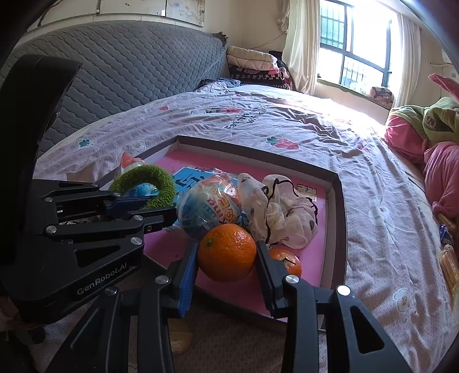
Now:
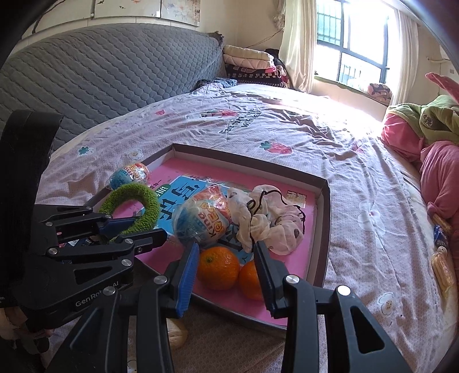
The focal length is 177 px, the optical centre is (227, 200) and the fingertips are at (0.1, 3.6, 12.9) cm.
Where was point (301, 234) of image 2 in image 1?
[316, 227]
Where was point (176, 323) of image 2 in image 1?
[179, 324]
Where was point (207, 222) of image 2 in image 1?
[218, 209]
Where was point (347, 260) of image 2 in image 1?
[362, 255]
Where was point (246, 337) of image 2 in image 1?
[260, 339]
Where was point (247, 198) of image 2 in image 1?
[260, 184]
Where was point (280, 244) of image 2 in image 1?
[296, 235]
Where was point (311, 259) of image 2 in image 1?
[326, 253]
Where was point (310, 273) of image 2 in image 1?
[326, 267]
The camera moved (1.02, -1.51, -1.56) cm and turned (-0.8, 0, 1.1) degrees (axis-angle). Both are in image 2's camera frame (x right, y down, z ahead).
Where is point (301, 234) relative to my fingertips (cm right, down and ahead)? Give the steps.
Same point in image 1: (316, 227)
Lens distortion: too large to triangulate
Depth by eye: about 16.9 cm
Right of the camera: about 7.6 cm
Down from the camera: about 3.5 cm
From the fingertips = (right, down, depth) - fingertips = (7.6, 3.5, 16.9) - (0.1, 3.6, 12.9) = (7.5, -0.1, 4.0) cm
Is that point where the fingertips would close? no
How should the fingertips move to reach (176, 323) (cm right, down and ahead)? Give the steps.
Same point in image 1: (179, 324)
Lens distortion: too large to triangulate
Depth by eye: about 11.4 cm
Right of the camera: about -4.2 cm
Down from the camera: about 10.0 cm
From the fingertips = (right, down, depth) - fingertips = (-4.2, 10.0, 11.4) - (0.1, 3.6, 12.9) = (-4.3, 6.4, -1.5) cm
Is that point where the fingertips would close? no
